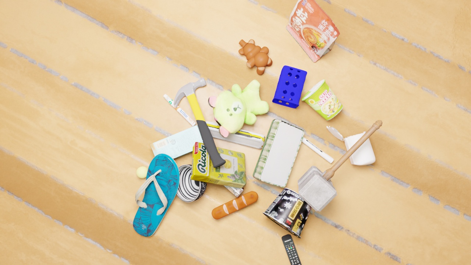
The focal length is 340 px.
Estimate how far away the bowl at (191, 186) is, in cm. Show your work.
Edges: (188, 164), (188, 202)
Actual span across the view ≈ 12.4 cm
Apparent span = 202 - 164 = 38 px
Depth = focal length * actual span / apparent span = 340 * 12.4 / 38 = 110.9 cm
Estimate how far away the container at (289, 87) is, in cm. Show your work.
Edges: (295, 68), (284, 106)
Actual span across the view ≈ 13.0 cm
Apparent span = sqrt((295 - 284)^2 + (106 - 68)^2) = 40 px
Depth = focal length * actual span / apparent span = 340 * 13.0 / 40 = 110.5 cm
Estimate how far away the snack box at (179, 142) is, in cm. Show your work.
Edges: (154, 155), (201, 135)
Actual span across the view ≈ 16.9 cm
Apparent span = sqrt((201 - 154)^2 + (155 - 135)^2) = 51 px
Depth = focal length * actual span / apparent span = 340 * 16.9 / 51 = 112.7 cm
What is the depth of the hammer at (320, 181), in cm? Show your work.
Edges: (304, 200), (382, 122)
Actual span across the view ≈ 33.4 cm
Apparent span = sqrt((382 - 304)^2 + (200 - 122)^2) = 110 px
Depth = focal length * actual span / apparent span = 340 * 33.4 / 110 = 103.2 cm
